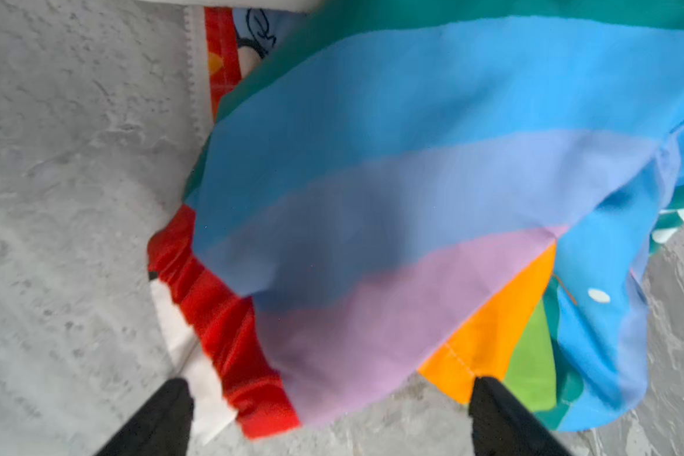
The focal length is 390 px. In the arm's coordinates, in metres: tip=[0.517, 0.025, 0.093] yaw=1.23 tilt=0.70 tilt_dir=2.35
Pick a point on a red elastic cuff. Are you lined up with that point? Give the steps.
Red elastic cuff: pixel (229, 336)
Going straight down, the gripper lands at: (312, 387)
Offset right in the picture ≈ -0.019 m
Offset up in the picture ≈ 0.010 m
Picture right, in the arm's axes = (cos(yaw), sin(yaw)) = (cos(1.23), sin(1.23)) = (0.334, 0.942)
Picture up, in the arm's axes = (-sin(yaw), cos(yaw)) = (-0.942, 0.334)
Move = offset right × picture right + offset up × picture up = -0.019 × (0.334, 0.942) + 0.010 × (-0.942, 0.334) = (-0.016, -0.015) m
Goal = tip + move = (0.517, 0.025) + (-0.016, -0.015) = (0.501, 0.010) m
Distance to move = √((-0.016)² + (-0.015)²) = 0.022 m
Lined up (within 0.02 m)? 0.022 ≥ 0.02, so no
